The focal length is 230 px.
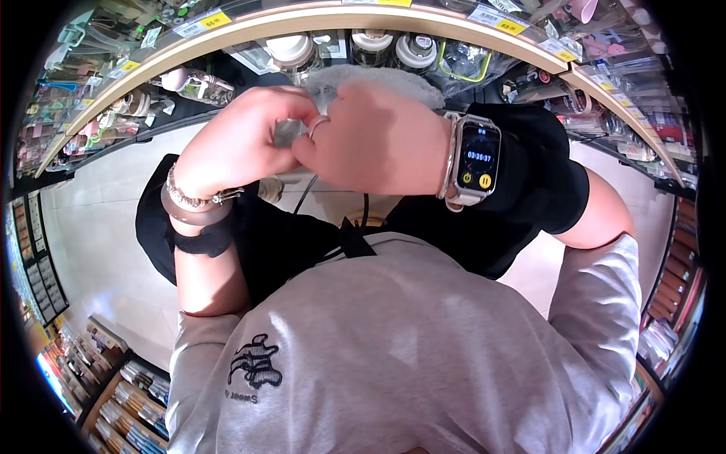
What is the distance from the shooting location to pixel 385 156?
5.17 inches

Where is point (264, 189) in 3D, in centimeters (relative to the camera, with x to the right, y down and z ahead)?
(-26.6, -7.3, 61.3)

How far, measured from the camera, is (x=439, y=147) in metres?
0.127

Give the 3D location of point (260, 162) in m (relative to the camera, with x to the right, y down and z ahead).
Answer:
(-0.069, -0.037, 0.149)

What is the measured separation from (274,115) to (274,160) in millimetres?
33

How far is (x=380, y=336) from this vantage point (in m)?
0.150

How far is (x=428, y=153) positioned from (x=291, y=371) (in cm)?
16.8

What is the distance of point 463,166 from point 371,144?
0.054 m

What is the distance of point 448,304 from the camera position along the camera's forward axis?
0.482 ft

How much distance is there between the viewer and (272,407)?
4.29 inches

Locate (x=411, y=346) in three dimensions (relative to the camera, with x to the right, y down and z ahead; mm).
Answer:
(38, 94, 145)

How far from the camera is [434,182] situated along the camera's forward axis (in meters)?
0.137

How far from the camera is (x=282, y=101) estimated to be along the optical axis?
0.147 meters

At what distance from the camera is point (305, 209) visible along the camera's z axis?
2.263 feet

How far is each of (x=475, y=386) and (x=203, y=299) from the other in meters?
0.242

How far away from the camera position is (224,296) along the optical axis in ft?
0.679
